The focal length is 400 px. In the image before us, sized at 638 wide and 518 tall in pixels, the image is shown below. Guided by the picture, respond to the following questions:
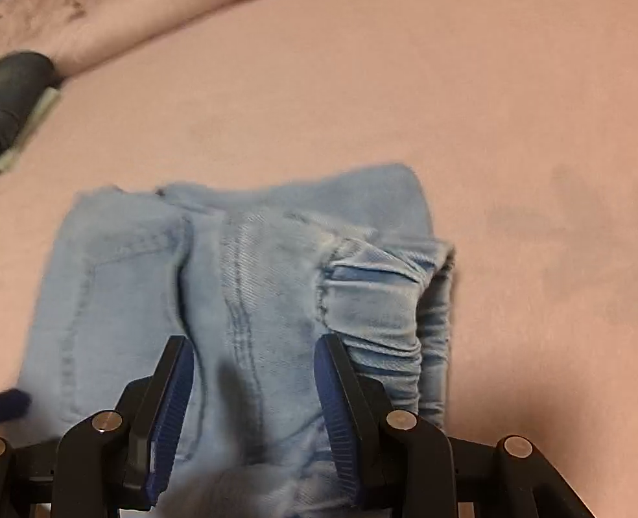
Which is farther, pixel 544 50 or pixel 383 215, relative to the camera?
pixel 544 50

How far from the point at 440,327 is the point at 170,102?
1.033 ft

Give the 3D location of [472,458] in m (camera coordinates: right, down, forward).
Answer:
(0.034, 0.043, 0.074)

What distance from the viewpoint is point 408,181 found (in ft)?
0.62

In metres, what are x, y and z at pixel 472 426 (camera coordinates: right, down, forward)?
(0.054, 0.057, 0.122)

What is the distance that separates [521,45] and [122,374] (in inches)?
12.63

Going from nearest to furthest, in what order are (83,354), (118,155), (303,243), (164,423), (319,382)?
1. (164,423)
2. (319,382)
3. (303,243)
4. (83,354)
5. (118,155)

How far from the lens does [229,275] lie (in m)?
0.15

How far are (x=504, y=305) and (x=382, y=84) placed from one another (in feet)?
0.57

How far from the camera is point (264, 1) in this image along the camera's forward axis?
1.389ft

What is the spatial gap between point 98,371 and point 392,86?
0.787 feet

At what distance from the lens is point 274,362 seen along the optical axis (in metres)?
0.13

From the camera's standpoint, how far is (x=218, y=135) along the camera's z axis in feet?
0.89

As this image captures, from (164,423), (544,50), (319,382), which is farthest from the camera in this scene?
(544,50)

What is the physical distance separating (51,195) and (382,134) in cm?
30.0

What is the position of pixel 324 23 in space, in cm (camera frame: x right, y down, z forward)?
(1.2, -22.2, 33.3)

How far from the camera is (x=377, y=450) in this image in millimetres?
75

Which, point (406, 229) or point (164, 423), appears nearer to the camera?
point (164, 423)

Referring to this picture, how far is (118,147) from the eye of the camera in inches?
12.41

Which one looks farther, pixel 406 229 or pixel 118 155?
pixel 118 155

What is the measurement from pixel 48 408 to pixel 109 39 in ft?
1.80

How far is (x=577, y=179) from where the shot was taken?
0.16 m

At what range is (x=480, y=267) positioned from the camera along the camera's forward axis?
15.5 cm
